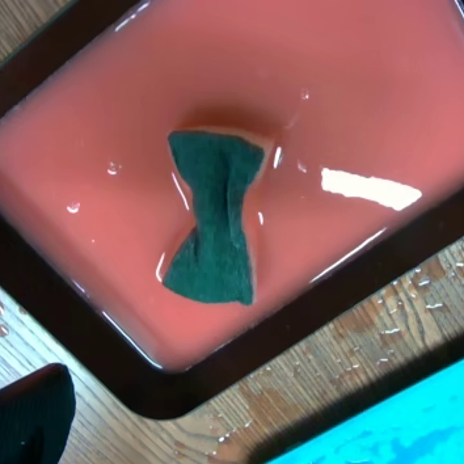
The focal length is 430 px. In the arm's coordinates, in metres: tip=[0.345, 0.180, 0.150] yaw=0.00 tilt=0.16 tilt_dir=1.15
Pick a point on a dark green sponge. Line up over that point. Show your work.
Dark green sponge: at (219, 159)
Spot straight below the gripper: (262, 215)
Gap right in the image ≈ -0.020 m
Gap up in the image ≈ 0.034 m
Image right, in the arm's axes = (cos(yaw), sin(yaw)) = (cos(0.00), sin(0.00)) = (1.000, 0.000)
Image up, in the arm's axes = (-sin(yaw), cos(yaw)) = (0.000, 1.000)
Move = gap right × image right + gap up × image up = -0.020 × (1.000, 0.000) + 0.034 × (0.000, 1.000) = (-0.020, 0.034) m
Goal = tip + move = (0.345, 0.180) + (-0.020, 0.034) = (0.325, 0.214) m
Distance to move = √((-0.020)² + 0.034²) = 0.039 m
Lined up to begin with (within 0.02 m)? 0.039 ≥ 0.02, so no
